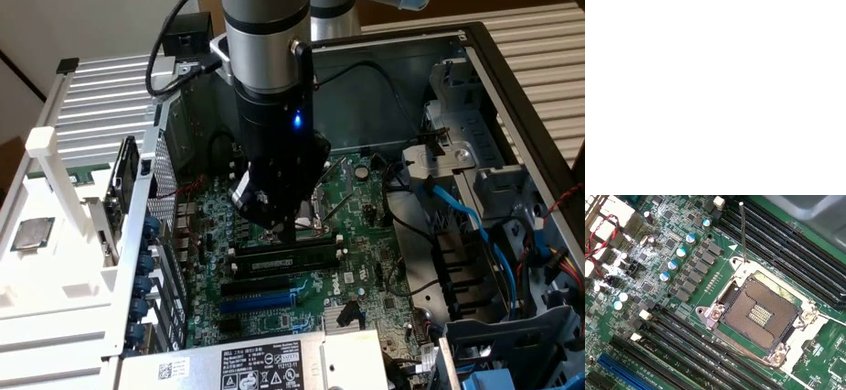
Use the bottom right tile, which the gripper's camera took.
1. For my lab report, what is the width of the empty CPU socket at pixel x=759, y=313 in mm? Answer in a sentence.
I'd say 61 mm.
